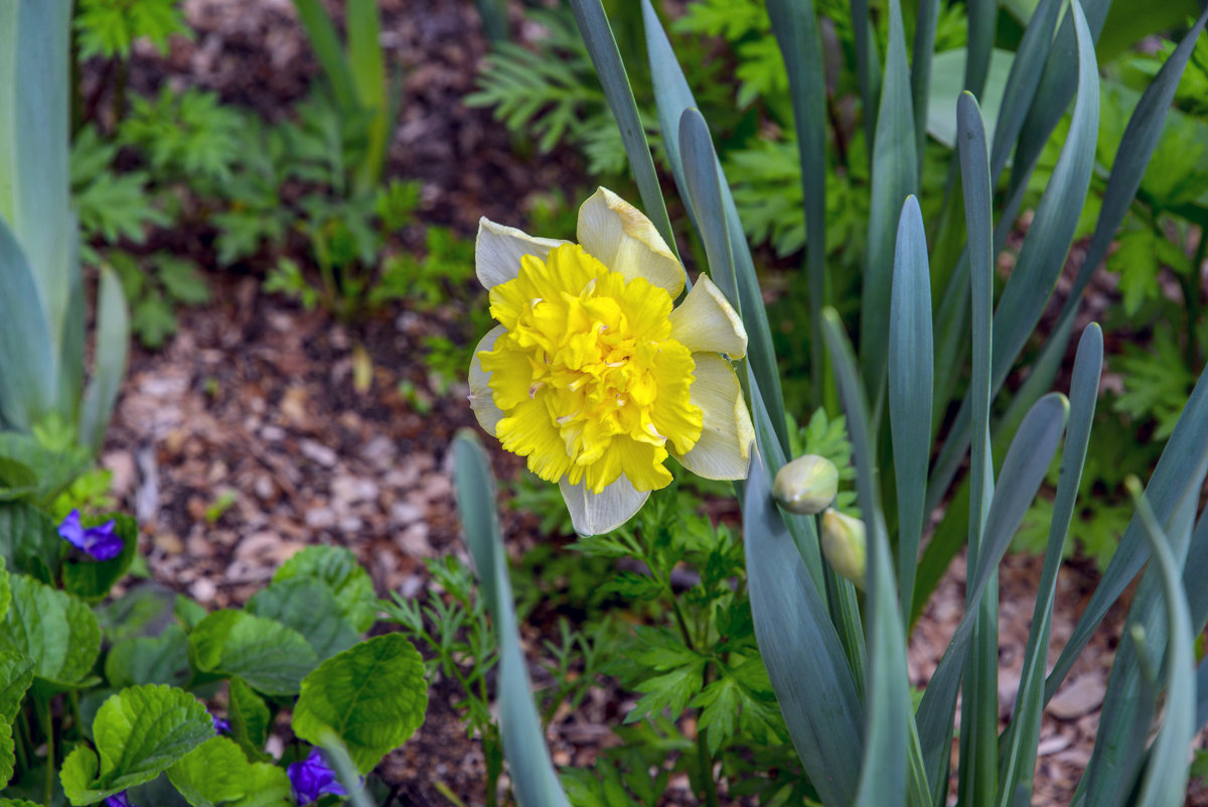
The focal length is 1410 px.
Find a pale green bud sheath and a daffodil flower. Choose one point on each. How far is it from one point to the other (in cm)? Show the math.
Pale green bud sheath: pixel (845, 545), depth ≈ 36.0 cm
Daffodil flower: pixel (608, 363), depth ≈ 40.2 cm
Gap across the image ≈ 7.7 cm
Depth gap = 40.2 - 36.0 = 4.2 cm
Total distance = √(gap across the image² + depth gap²) = √(7.7² + 4.2²) = 8.8 cm
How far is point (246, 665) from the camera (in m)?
0.511
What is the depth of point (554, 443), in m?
0.418
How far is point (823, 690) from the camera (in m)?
0.404
